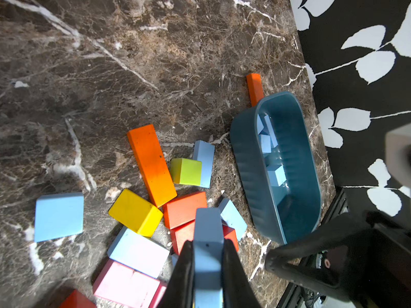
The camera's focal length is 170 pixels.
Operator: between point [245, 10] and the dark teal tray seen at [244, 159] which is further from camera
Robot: point [245, 10]
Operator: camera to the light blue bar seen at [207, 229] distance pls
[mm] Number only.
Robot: 79
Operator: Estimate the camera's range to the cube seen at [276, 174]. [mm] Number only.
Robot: 329
